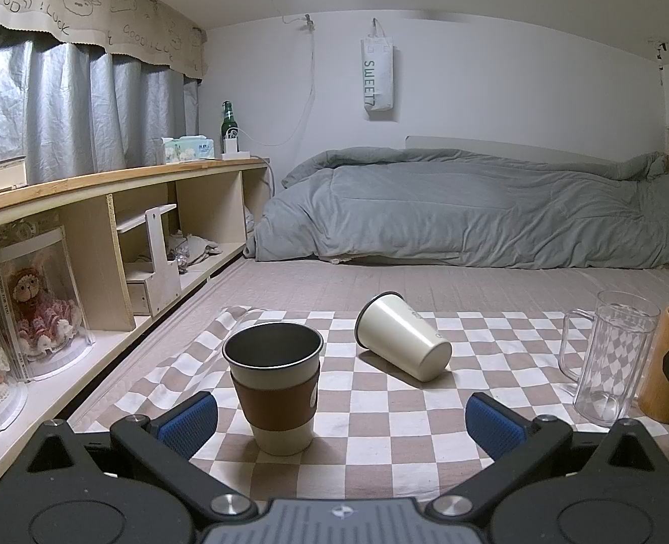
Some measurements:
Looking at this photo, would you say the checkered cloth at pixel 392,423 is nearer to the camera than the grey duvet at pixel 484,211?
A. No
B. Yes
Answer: B.
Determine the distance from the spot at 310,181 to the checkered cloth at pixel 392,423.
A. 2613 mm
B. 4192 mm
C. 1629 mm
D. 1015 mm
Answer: D.
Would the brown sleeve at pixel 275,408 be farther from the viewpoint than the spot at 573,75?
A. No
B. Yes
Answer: A.
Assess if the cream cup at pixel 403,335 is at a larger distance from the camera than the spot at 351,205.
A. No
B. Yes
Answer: A.
